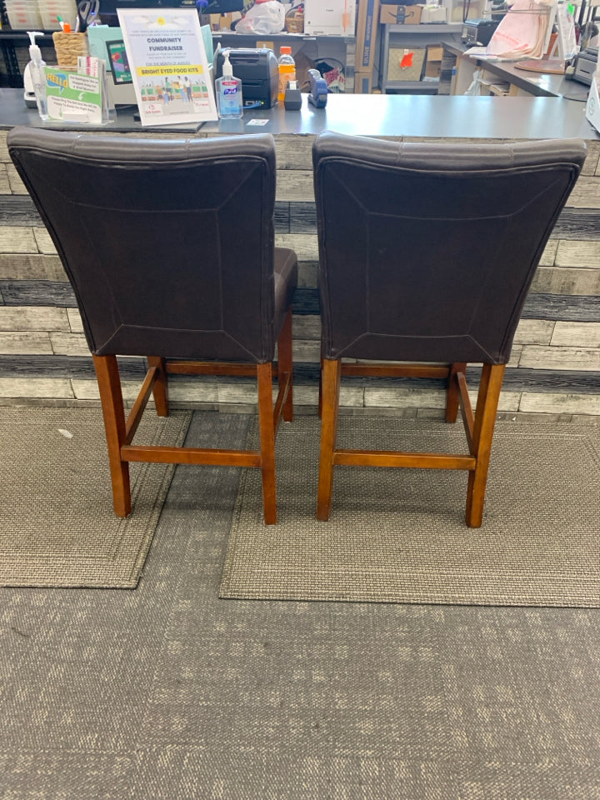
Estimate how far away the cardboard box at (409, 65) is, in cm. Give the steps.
Opposite edges: (387, 65), (423, 65)
Actual size ≈ 31.1 cm
Apparent size = 423 − 387 = 36 px
Focal length ≈ 570 px
Distance from the camera = focal length × actual size ÷ apparent size = 570 × 31.1 ÷ 36 = 492.4 cm
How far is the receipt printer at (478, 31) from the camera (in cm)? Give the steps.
Opposite edges: (462, 26), (498, 26)
Actual size ≈ 22.0 cm
Apparent size = 498 − 462 = 36 px
Distance from the camera = focal length × actual size ÷ apparent size = 570 × 22.0 ÷ 36 = 348.3 cm
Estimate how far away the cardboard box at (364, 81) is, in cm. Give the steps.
Opposite edges: (363, 71), (363, 94)
Actual size ≈ 18.8 cm
Apparent size = 94 − 71 = 23 px
Distance from the camera = focal length × actual size ÷ apparent size = 570 × 18.8 ÷ 23 = 465.9 cm
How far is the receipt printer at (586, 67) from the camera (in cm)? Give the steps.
Opposite edges: (591, 49), (580, 84)
Actual size ≈ 14.3 cm
Apparent size = √((591 − 580)² + (84 − 49)²) = 37 px
Distance from the camera = focal length × actual size ÷ apparent size = 570 × 14.3 ÷ 37 = 220.3 cm
